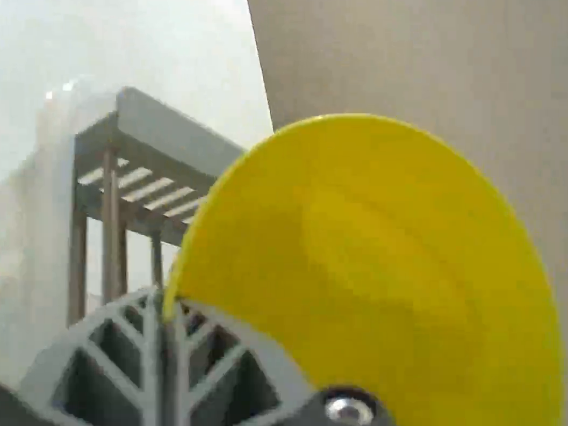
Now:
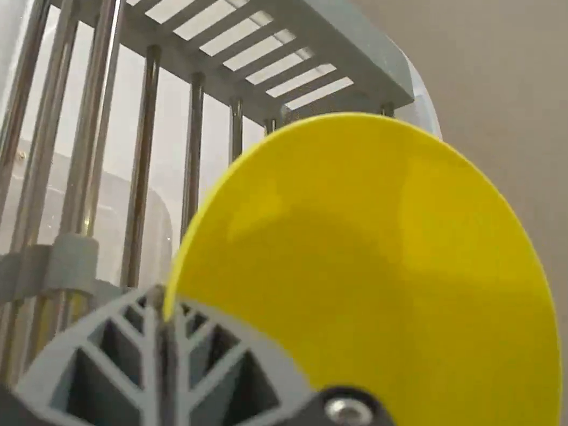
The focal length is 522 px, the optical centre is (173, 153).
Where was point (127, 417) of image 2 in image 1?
on the gripper
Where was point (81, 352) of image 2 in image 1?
on the gripper
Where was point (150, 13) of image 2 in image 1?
[123, 198]
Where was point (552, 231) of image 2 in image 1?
hidden
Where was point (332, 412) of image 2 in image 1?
on the gripper
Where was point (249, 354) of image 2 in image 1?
on the gripper
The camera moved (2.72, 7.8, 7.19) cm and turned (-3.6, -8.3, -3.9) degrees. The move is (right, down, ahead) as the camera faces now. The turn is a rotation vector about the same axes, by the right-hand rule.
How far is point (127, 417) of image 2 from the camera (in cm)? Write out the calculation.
In image 1: it moves with the camera, so can't triangulate
Depth ≈ 8.2 cm
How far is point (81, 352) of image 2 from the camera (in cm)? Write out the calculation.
In image 1: it moves with the camera, so can't triangulate
Depth ≈ 9.2 cm
